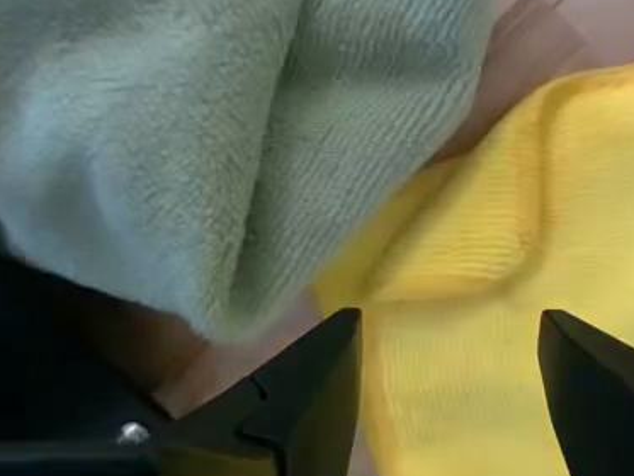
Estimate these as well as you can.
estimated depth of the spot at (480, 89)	15 cm
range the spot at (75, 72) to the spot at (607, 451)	13 cm
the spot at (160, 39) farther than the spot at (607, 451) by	5 cm
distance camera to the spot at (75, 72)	13 cm
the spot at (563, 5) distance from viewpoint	14 cm
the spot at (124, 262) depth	14 cm
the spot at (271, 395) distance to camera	7 cm
